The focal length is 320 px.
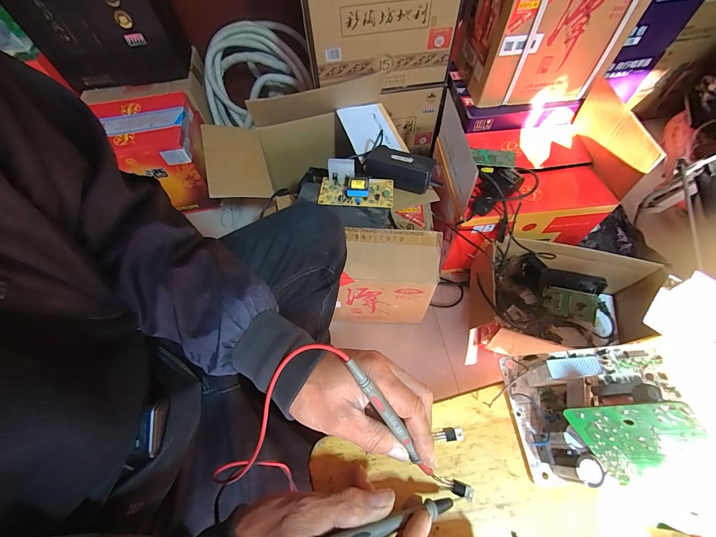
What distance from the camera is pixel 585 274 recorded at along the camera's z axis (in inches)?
33.06

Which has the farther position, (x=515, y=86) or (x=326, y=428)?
(x=515, y=86)

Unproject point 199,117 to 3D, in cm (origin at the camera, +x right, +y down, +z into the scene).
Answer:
(-52.8, -50.1, 105.4)

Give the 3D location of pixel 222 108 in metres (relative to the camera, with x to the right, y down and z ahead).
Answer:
(-0.484, -0.569, 1.130)

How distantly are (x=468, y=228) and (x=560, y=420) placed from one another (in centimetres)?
55.1

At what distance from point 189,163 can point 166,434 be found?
834mm

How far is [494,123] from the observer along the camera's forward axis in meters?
0.85

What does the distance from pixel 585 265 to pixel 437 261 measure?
468 mm

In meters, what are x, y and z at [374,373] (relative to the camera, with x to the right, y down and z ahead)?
(0.014, 0.085, 0.257)

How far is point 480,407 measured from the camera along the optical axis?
1.009ft

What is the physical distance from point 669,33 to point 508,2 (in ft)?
2.06

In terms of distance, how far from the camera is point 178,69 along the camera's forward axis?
996mm

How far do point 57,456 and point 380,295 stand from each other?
577 millimetres

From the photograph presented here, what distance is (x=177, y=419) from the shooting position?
0.36 meters

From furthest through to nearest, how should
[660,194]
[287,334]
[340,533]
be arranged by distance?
1. [660,194]
2. [287,334]
3. [340,533]

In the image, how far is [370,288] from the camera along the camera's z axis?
69.8 cm

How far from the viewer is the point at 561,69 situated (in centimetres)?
77.9

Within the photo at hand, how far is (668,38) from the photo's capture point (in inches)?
36.21

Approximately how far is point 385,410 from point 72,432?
0.21 m

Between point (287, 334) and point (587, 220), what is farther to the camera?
point (587, 220)

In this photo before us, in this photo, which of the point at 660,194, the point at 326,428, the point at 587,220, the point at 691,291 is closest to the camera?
the point at 326,428

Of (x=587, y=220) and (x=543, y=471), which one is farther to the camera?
(x=587, y=220)

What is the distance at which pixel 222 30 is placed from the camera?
997mm
